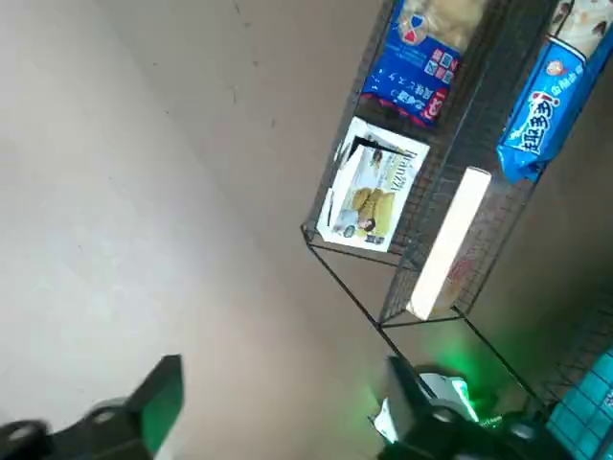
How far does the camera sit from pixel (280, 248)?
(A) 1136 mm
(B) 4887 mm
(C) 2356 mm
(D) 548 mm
(D)
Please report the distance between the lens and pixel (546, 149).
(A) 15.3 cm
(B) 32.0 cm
(B)
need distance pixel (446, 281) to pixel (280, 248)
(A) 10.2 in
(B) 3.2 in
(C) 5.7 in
(A)
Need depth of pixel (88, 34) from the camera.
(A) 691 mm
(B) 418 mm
(B)
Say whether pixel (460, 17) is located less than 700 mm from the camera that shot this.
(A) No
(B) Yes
(B)
